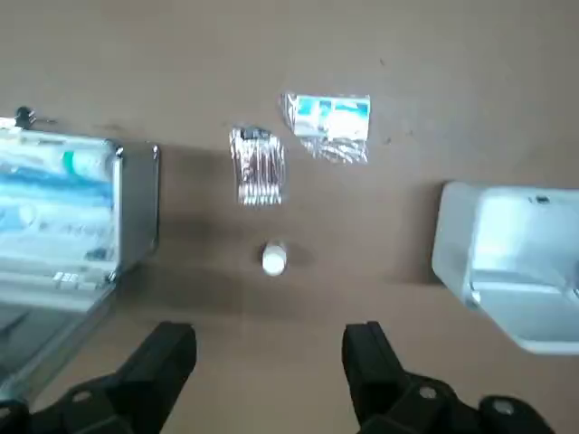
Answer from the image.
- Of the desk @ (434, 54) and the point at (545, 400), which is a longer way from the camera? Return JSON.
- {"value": "point at (545, 400)"}
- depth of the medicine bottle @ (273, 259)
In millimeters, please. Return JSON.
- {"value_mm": 467}
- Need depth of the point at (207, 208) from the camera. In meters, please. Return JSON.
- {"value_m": 0.512}
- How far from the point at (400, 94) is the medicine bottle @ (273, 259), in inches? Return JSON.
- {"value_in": 11.0}
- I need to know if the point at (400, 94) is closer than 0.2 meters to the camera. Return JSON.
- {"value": false}
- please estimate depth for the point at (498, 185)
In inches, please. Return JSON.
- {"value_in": 19.5}
